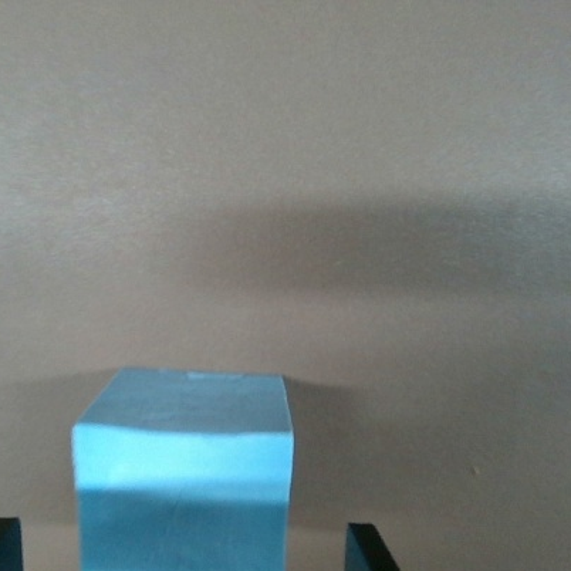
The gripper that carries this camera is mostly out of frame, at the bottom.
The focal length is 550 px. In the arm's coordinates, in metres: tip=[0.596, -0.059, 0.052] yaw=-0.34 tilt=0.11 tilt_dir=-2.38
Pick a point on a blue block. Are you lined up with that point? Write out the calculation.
Blue block: pixel (185, 490)
Spot straight below the gripper: (184, 555)
Gap right in the picture ≈ 0.002 m
Gap up in the picture ≈ 0.026 m
Picture right, in the arm's axes = (cos(yaw), sin(yaw)) = (cos(-0.34), sin(-0.34)) = (0.943, -0.333)
Picture up, in the arm's axes = (-sin(yaw), cos(yaw)) = (0.333, 0.943)
Move = gap right · picture right + gap up · picture up = 0.002 · (0.943, -0.333) + 0.026 · (0.333, 0.943) = (0.011, 0.024) m
Goal = tip + move = (0.596, -0.059) + (0.011, 0.024) = (0.607, -0.035) m
Distance to move = √(0.011² + 0.024²) = 0.026 m
Lined up (within 0.02 m)? 0.026 ≥ 0.02, so no
